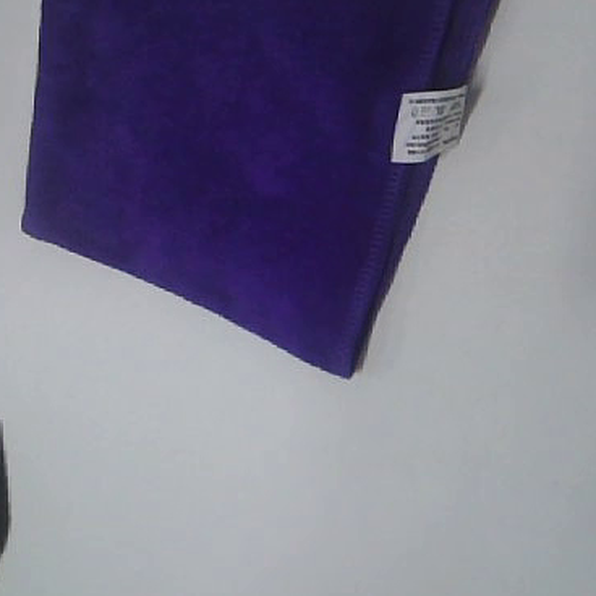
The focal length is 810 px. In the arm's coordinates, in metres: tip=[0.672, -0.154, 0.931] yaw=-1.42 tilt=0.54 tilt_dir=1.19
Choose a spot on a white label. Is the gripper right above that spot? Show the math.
White label: at (429, 125)
Going straight down, the gripper lands at: (547, 309)
Gap right in the picture: about -0.040 m
Gap up in the picture: about 0.065 m
Picture right, in the arm's axes = (cos(yaw), sin(yaw)) = (cos(-1.42), sin(-1.42)) = (0.150, -0.989)
Picture up, in the arm's axes = (-sin(yaw), cos(yaw)) = (0.989, 0.150)
Move = gap right * picture right + gap up * picture up = -0.040 * (0.150, -0.989) + 0.065 * (0.989, 0.150) = (0.058, 0.049) m
New position = tip + move = (0.672, -0.154) + (0.058, 0.049) = (0.730, -0.105) m
Length of the move = sqrt(0.058^2 + 0.049^2) = 0.076 m
Lined up (within 0.02 m)? 0.076 >= 0.02, so no
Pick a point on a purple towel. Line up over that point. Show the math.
Purple towel: at (230, 51)
Going straight down, the gripper lands at: (547, 309)
Gap right in the picture: about -0.125 m
Gap up in the picture: about 0.097 m
Picture right, in the arm's axes = (cos(yaw), sin(yaw)) = (cos(-1.42), sin(-1.42)) = (0.150, -0.989)
Picture up, in the arm's axes = (-sin(yaw), cos(yaw)) = (0.989, 0.150)
Move = gap right * picture right + gap up * picture up = -0.125 * (0.150, -0.989) + 0.097 * (0.989, 0.150) = (0.077, 0.138) m
New position = tip + move = (0.672, -0.154) + (0.077, 0.138) = (0.749, -0.016) m
Length of the move = sqrt(0.077^2 + 0.138^2) = 0.158 m
Lined up already (within 0.02 m)? 0.158 >= 0.02, so no
